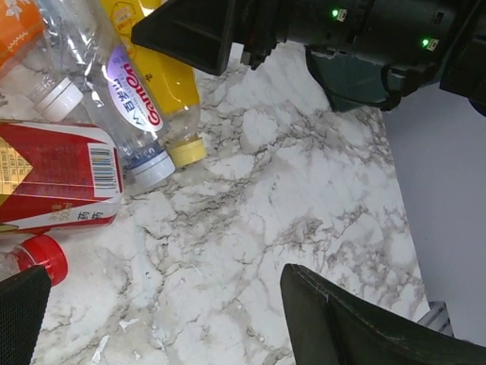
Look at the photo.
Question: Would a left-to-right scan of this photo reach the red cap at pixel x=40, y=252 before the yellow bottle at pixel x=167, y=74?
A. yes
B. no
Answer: A.

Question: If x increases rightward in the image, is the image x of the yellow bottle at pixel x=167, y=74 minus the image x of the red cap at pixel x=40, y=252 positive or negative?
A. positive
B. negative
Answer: A.

